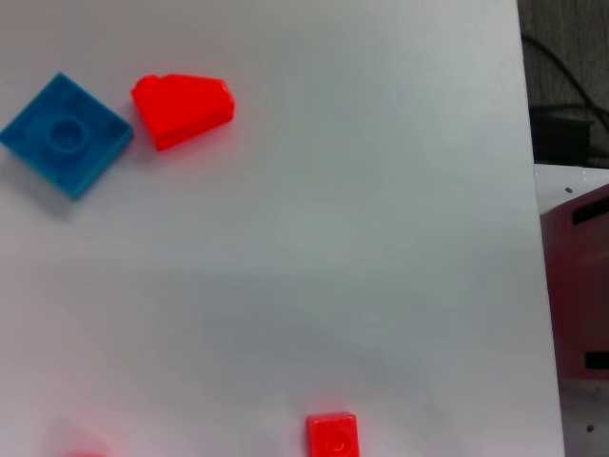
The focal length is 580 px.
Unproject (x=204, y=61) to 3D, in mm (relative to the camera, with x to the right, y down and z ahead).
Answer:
(-37, -67, 228)

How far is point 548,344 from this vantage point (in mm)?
226

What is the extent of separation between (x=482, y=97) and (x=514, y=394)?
0.393 feet

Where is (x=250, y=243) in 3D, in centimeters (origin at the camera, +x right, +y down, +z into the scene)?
(-1.8, 0.4, 21.5)

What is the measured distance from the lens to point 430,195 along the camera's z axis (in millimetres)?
231

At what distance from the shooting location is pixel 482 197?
0.234 metres

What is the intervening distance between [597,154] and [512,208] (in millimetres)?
907

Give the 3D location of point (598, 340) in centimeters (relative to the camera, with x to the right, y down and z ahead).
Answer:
(28.6, 10.3, 55.8)

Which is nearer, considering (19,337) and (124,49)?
(19,337)

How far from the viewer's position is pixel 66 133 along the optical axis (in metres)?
0.203

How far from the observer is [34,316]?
19.8 centimetres

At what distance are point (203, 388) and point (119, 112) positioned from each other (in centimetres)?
10.6

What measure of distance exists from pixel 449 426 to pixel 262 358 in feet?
0.239

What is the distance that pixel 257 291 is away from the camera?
0.695 feet

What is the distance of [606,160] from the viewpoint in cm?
103.8

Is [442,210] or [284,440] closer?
[284,440]

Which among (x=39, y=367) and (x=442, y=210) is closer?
(x=39, y=367)

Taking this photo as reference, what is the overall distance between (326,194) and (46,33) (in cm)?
12.1

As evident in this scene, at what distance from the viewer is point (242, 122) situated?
0.225 metres

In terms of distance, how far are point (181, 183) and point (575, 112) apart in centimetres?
111.2

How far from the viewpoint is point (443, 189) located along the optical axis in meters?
0.232
